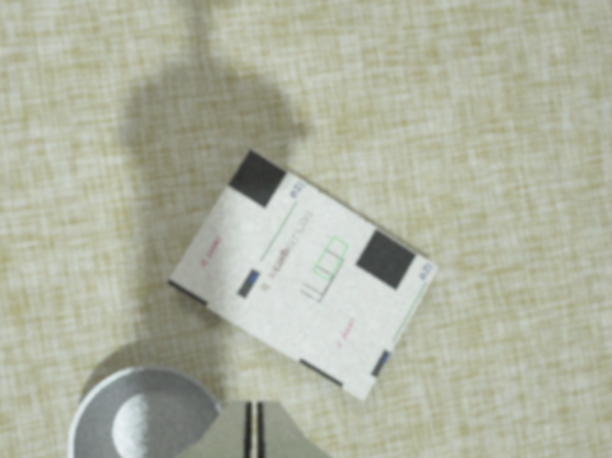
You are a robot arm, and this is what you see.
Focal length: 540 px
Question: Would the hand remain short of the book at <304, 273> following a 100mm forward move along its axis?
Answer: Yes.

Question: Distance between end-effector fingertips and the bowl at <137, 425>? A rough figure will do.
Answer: 304mm.

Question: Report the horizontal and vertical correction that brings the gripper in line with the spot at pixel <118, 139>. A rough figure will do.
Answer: Left by 104mm; up by 20mm.

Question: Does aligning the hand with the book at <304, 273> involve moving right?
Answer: Yes.

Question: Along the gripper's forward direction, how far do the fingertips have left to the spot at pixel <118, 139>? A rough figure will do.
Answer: 307mm.

